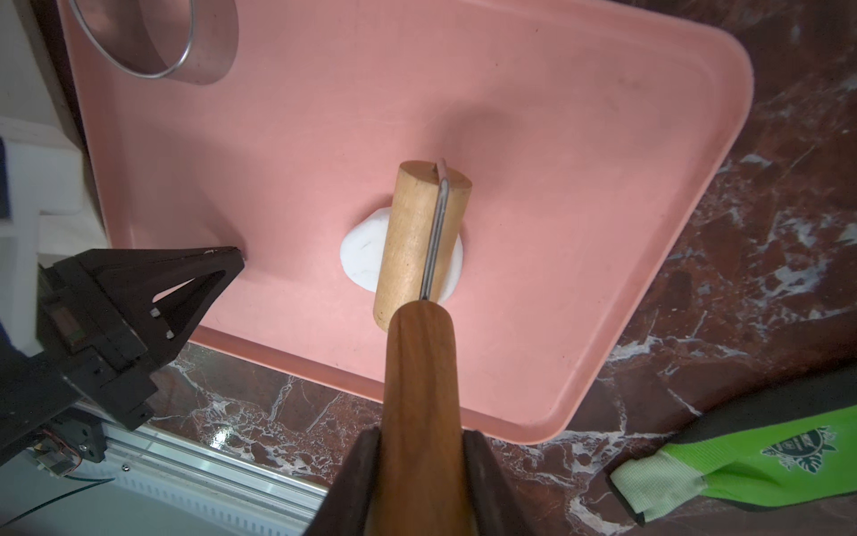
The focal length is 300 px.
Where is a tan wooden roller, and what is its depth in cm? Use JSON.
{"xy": [410, 236], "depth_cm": 15.0}
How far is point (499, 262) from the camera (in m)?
0.207
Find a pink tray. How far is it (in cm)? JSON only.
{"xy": [556, 138], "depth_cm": 17.4}
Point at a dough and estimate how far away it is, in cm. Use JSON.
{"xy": [358, 257], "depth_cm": 20.3}
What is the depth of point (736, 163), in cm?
16.8
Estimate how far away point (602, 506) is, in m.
0.282
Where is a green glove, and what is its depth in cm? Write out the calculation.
Location: (764, 464)
Opposite edges: (727, 402), (758, 508)
Span in pixels = sqrt((758 - 727)^2 + (508 - 402)^2) = 110 px
True span: about 8.7 cm
Distance = focal length * true span / span in pixels = 300 * 8.7 / 110 = 23.7 cm
